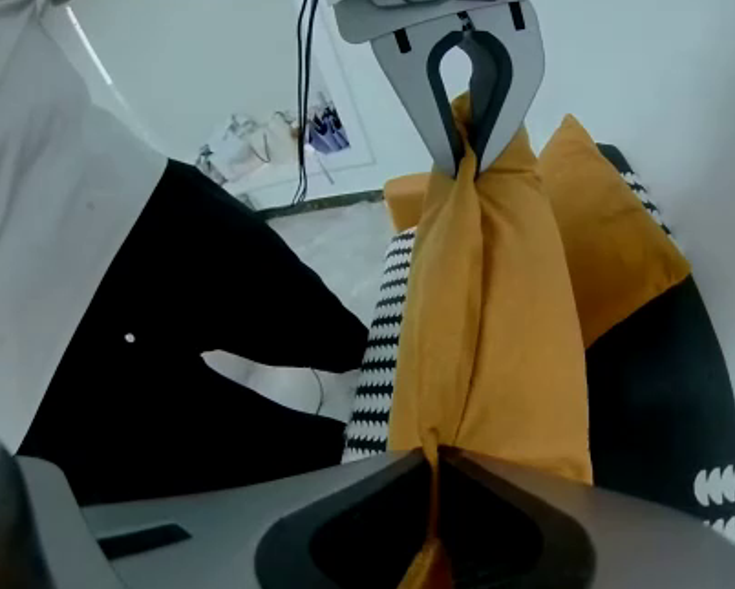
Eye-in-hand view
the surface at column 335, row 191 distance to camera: 70.1 in
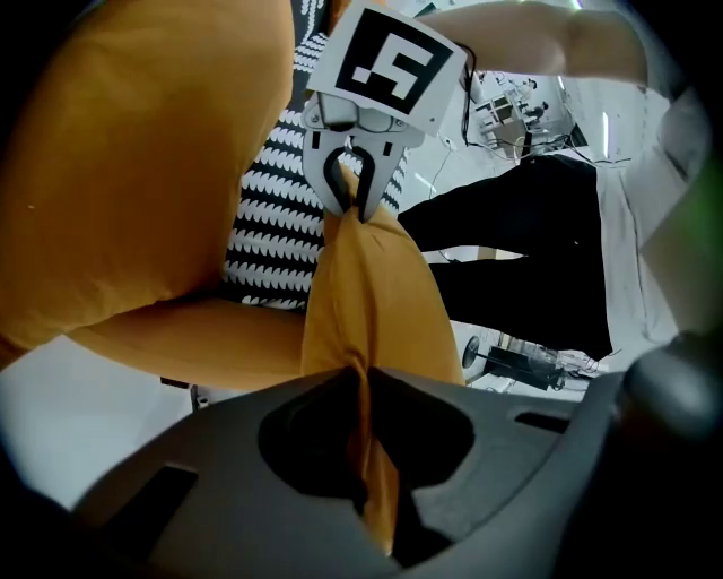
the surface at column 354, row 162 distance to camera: 14.6 in
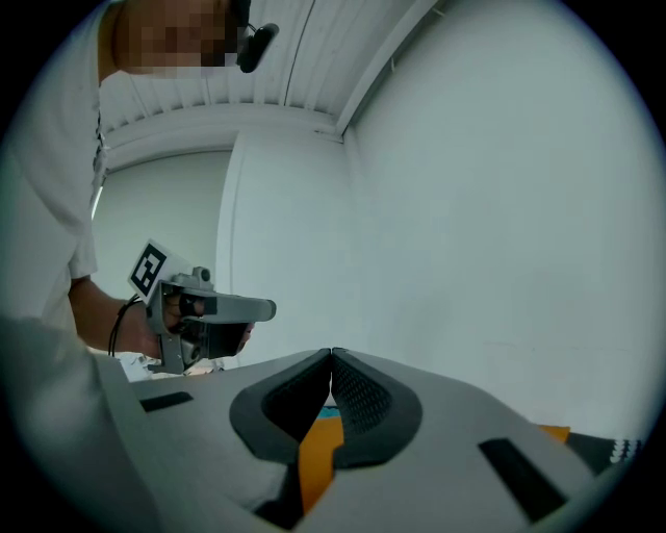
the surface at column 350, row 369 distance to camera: 3.3 in
